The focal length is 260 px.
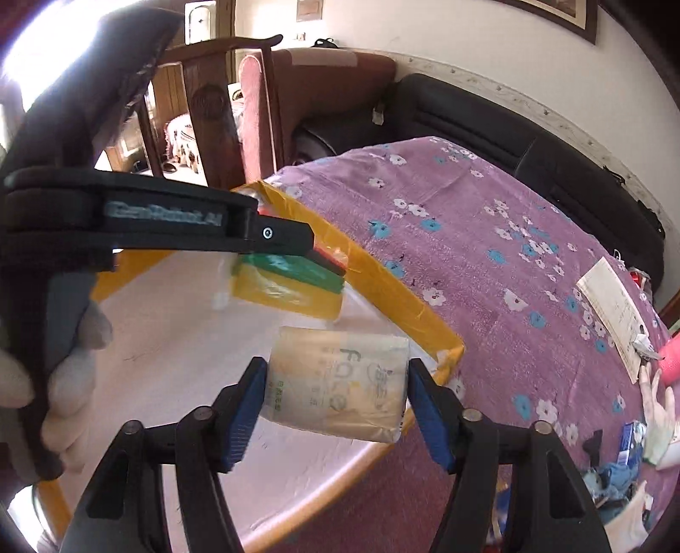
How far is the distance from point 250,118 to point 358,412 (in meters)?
1.315

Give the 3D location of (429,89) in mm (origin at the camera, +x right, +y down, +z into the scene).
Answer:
(505, -1096, 1025)

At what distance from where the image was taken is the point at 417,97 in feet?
3.529

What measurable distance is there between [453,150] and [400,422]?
541 mm

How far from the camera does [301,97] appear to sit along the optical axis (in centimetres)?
95.4

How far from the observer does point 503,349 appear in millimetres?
186

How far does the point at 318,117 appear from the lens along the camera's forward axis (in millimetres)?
1111

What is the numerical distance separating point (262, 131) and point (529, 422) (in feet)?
4.251

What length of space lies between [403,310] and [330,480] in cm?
12.2

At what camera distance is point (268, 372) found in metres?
0.107

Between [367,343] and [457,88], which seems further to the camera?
[457,88]

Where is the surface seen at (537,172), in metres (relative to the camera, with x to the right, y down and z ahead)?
(0.940, -0.564, 0.847)

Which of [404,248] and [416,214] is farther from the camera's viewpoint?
[416,214]

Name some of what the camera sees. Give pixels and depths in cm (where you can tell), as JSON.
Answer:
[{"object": "sponge bag", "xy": [293, 277]}, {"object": "cream tissue pack", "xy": [336, 383], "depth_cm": 10.1}]

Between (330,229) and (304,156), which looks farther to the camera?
(304,156)

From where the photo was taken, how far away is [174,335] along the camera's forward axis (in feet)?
0.553

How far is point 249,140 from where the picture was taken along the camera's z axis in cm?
109.0

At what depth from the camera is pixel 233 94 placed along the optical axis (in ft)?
5.539
